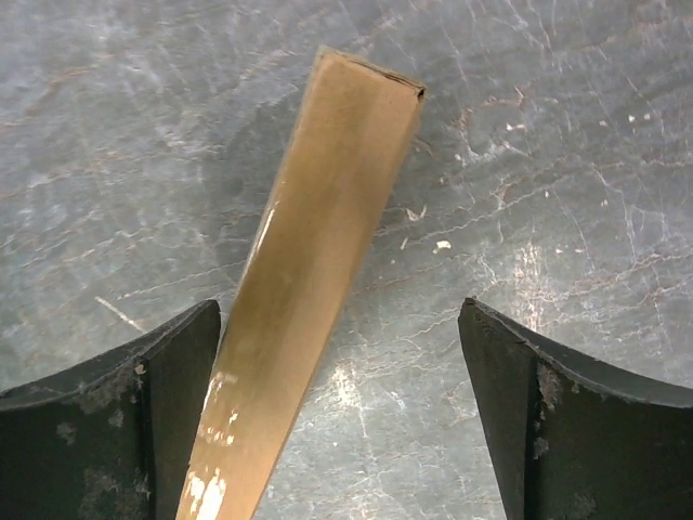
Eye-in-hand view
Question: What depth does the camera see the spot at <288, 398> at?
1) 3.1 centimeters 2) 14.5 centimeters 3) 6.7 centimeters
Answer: 2) 14.5 centimeters

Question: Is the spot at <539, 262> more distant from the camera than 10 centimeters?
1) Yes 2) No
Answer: 1) Yes

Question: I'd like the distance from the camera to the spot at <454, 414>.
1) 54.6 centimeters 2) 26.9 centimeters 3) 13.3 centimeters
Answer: 2) 26.9 centimeters

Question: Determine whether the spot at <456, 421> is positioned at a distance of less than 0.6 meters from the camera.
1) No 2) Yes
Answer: 2) Yes

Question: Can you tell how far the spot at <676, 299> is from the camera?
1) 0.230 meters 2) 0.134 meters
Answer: 1) 0.230 meters

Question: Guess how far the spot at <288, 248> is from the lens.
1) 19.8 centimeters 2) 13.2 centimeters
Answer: 2) 13.2 centimeters

